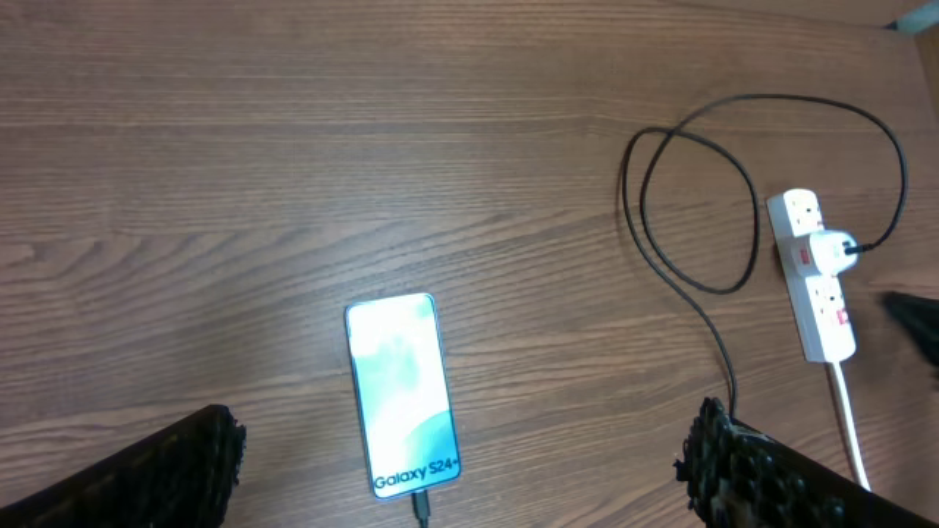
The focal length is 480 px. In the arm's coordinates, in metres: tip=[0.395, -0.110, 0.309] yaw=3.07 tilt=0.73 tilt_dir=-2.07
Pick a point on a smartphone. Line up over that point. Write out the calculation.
Smartphone: pixel (396, 349)
Going straight down, the gripper lands at: (333, 377)
Error right in the image ≈ 0.050 m
Error up in the image ≈ 0.024 m
Image right, in the arm's axes = (cos(yaw), sin(yaw)) = (cos(3.07), sin(3.07)) = (-0.997, 0.072)
Image up, in the arm's axes = (-sin(yaw), cos(yaw)) = (-0.072, -0.997)
Move = error right · image right + error up · image up = 0.050 · (-0.997, 0.072) + 0.024 · (-0.072, -0.997) = (-0.052, -0.020) m
Target = tip + move = (0.395, -0.110) + (-0.052, -0.020) = (0.343, -0.130) m
Distance to move = √((-0.052)² + (-0.020)²) = 0.056 m
Lined up before moving (within 0.02 m)? 0.056 ≥ 0.02, so no
